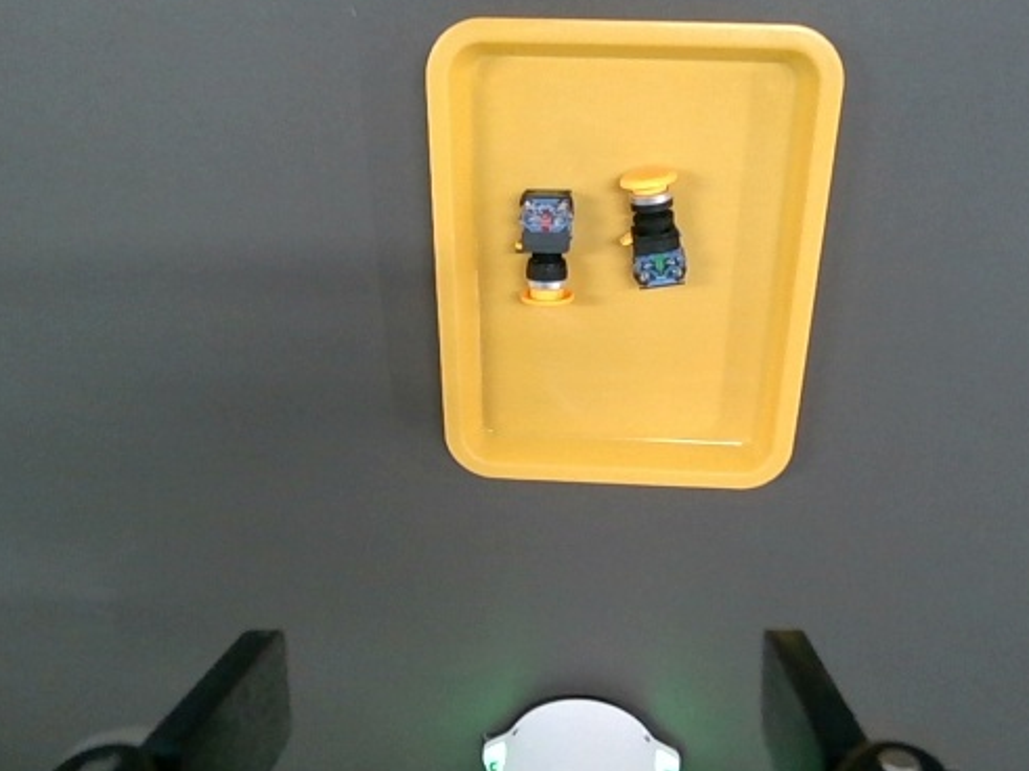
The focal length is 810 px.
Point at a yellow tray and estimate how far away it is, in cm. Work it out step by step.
Pixel: (464, 246)
Edges: (625, 482), (636, 21)
Apparent size = sqrt((636 - 625)^2 + (482 - 21)^2) = 461 px
Actual size: about 33.4 cm
Distance = focal length * actual size / apparent size = 810 * 33.4 / 461 = 58.7 cm
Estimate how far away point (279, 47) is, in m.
0.550
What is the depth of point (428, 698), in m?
0.777
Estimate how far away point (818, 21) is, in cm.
52.2
